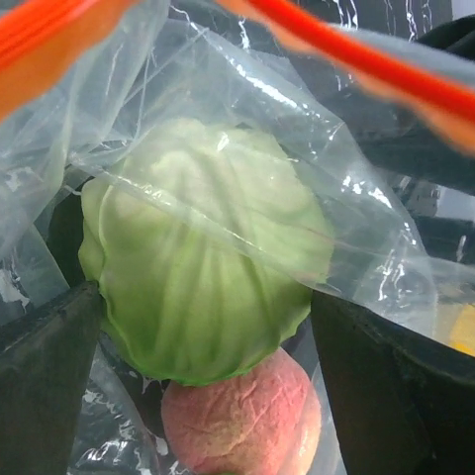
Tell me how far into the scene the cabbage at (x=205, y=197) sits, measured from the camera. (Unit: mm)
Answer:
~132 millimetres
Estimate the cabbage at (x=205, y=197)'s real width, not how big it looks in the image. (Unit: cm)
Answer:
~7.9 centimetres
